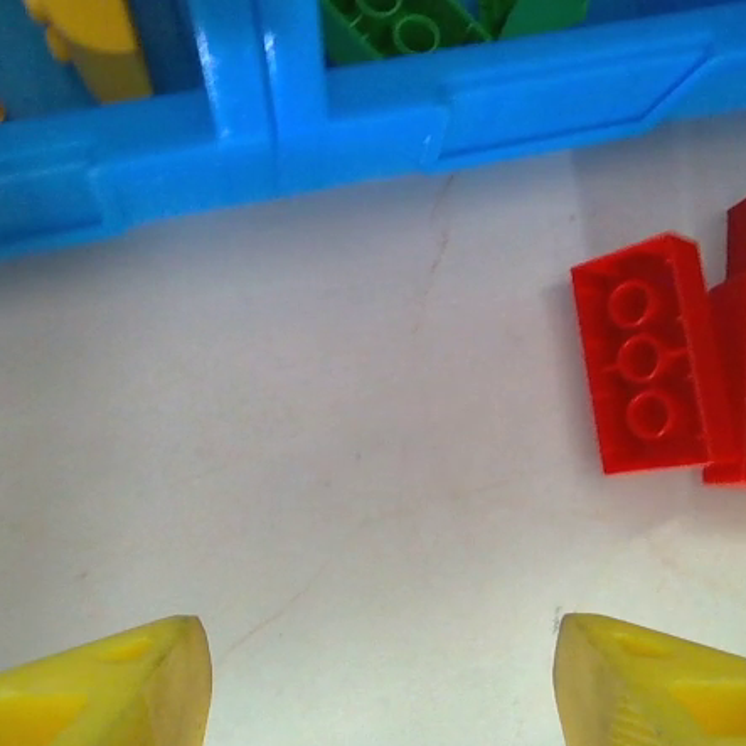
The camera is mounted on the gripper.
Operator: How wide must the gripper open to fit around the red lego at (660, 403)?
Robot: 34 mm
Operator: Before I go further, how long is the red lego at (660, 403)?
Robot: 62 mm
Operator: I want to know how far the green lego at (361, 29) is from the red lego at (660, 403).
Robot: 138 mm
Operator: Along the viewing direction, how far away is the green lego at (361, 29)?
Robot: 192 mm
